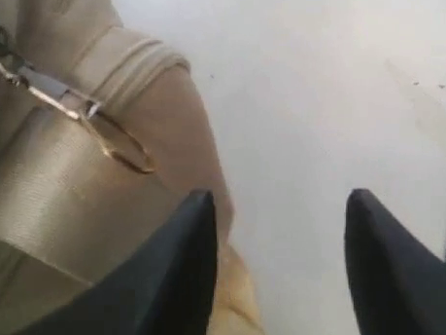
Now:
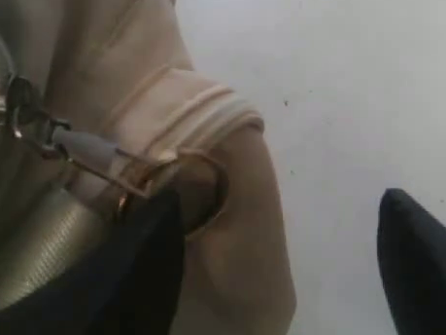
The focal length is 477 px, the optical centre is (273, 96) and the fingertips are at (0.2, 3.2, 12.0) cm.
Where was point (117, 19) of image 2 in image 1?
out of view
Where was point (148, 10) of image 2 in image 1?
out of view
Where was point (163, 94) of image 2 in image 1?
[109, 44]
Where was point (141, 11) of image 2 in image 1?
out of view
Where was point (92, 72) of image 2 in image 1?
[52, 31]
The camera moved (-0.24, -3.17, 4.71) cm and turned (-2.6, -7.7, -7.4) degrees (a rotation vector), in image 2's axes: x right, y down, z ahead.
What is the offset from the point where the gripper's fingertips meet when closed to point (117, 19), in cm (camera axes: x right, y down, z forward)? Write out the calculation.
Match in image 1: out of view, so can't triangulate
Depth ≈ 13.3 cm
Right of the camera = (x − centre x) × depth / focal length = (117 − 273) × 13.3 / 477 = -4.3 cm
Down from the camera = (y − centre y) × depth / focal length = (19 − 96) × 13.3 / 477 = -2.1 cm
Offset = (right, down, depth) − fingertips = (-4.3, -2.1, 13.3) − (0.2, 3.2, 12.0) = (-4.5, -5.3, 1.3) cm
Would closing now pinch that exact spot? no
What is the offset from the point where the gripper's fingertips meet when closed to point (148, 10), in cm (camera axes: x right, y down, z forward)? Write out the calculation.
Match in image 1: out of view, so can't triangulate
Depth ≈ 13.8 cm
Right of the camera = (x − centre x) × depth / focal length = (148 − 273) × 13.8 / 477 = -3.6 cm
Down from the camera = (y − centre y) × depth / focal length = (10 − 96) × 13.8 / 477 = -2.5 cm
Offset = (right, down, depth) − fingertips = (-3.6, -2.5, 13.8) − (0.2, 3.2, 12.0) = (-3.8, -5.7, 1.8) cm
Would closing now pinch that exact spot? no
